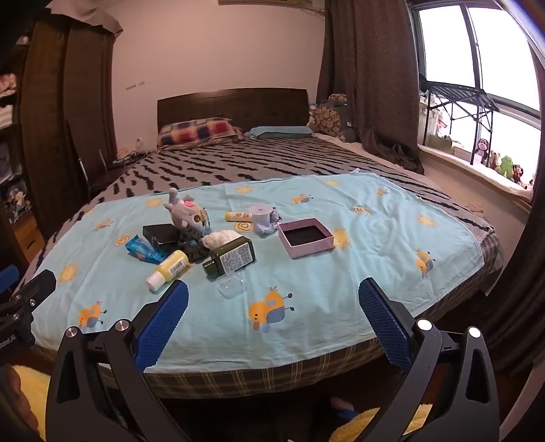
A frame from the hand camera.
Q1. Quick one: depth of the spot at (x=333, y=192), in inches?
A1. 23.2 inches

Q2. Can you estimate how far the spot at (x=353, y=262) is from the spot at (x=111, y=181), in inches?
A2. 61.7 inches

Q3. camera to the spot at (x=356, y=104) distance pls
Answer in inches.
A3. 51.7 inches

